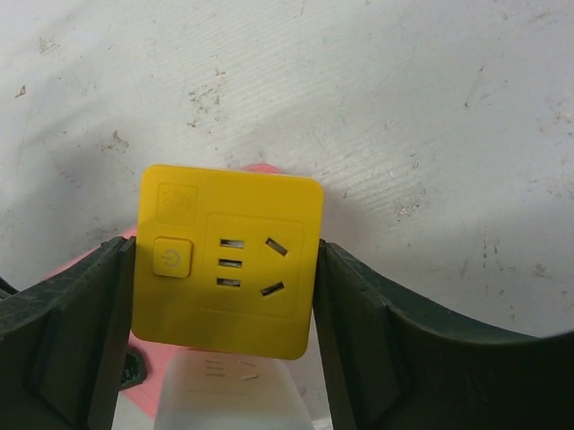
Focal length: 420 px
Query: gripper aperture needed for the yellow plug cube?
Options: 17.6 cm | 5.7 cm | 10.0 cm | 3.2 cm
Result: 5.7 cm
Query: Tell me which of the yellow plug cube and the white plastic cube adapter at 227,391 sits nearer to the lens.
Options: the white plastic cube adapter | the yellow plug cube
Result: the yellow plug cube
